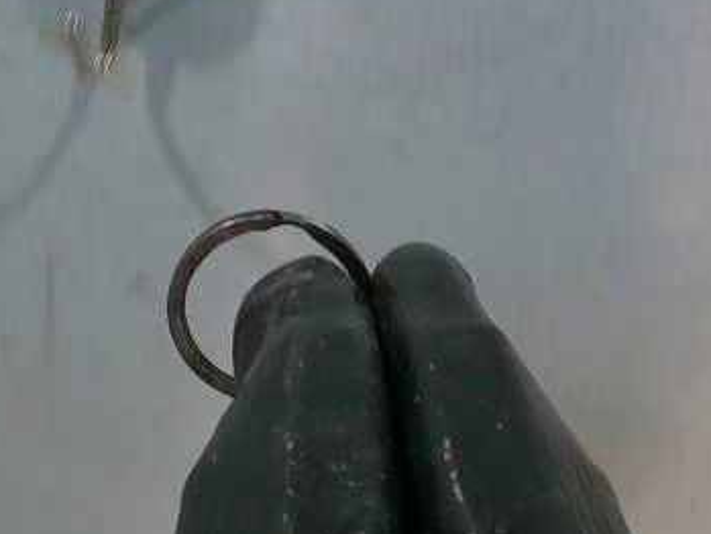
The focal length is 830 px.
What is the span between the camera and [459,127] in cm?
17.8

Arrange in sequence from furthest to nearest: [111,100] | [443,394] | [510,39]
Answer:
[111,100]
[510,39]
[443,394]

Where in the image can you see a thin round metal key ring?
(237, 300)

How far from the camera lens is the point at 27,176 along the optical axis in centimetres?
20.5

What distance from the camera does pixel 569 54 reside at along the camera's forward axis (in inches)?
6.67

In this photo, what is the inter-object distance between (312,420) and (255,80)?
0.436 ft

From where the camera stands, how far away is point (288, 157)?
0.618ft

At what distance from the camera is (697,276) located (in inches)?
7.04

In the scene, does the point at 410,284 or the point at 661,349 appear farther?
the point at 661,349

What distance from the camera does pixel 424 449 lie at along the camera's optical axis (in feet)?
0.21

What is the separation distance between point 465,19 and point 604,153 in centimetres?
4.0

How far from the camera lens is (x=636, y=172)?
174 millimetres

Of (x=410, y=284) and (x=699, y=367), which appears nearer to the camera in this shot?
(x=410, y=284)

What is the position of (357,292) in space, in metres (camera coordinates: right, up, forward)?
(0.000, -0.003, 0.096)

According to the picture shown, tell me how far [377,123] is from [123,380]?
0.324ft

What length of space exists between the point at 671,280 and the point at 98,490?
0.536 feet

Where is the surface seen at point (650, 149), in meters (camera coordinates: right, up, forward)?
(0.061, 0.024, 0.173)

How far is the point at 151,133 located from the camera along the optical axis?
19.3 cm
